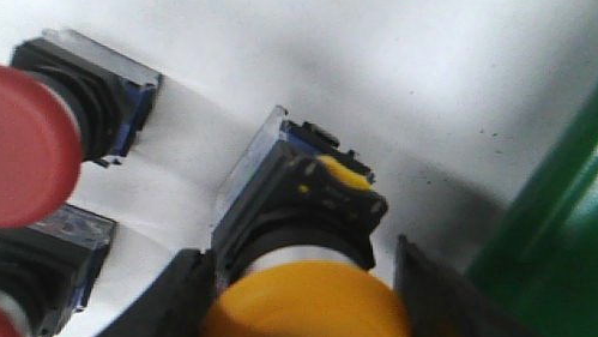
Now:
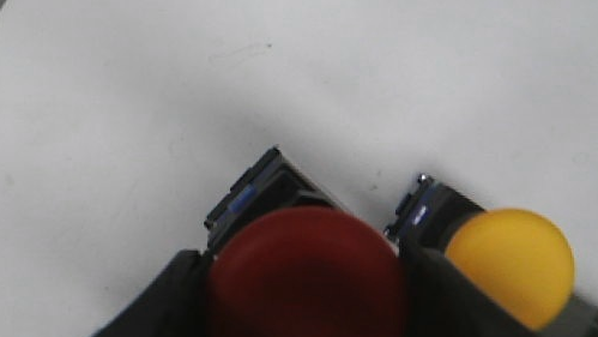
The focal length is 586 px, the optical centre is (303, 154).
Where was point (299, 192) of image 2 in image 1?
moved
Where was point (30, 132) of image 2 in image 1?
out of view
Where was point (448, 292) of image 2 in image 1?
on the gripper
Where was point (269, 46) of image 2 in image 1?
out of view
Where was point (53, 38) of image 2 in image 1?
out of view
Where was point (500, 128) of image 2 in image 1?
out of view
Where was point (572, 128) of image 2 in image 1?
out of view
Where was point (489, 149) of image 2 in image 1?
out of view
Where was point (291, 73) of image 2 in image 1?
out of view
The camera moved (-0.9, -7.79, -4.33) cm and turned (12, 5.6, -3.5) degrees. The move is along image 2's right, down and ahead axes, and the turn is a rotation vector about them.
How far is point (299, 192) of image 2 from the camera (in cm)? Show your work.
Match in image 1: it moved, so can't triangulate
Estimated depth ~ 15.4 cm
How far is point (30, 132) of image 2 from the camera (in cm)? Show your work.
Match in image 1: out of view, so can't triangulate
Estimated depth ~ 23.0 cm
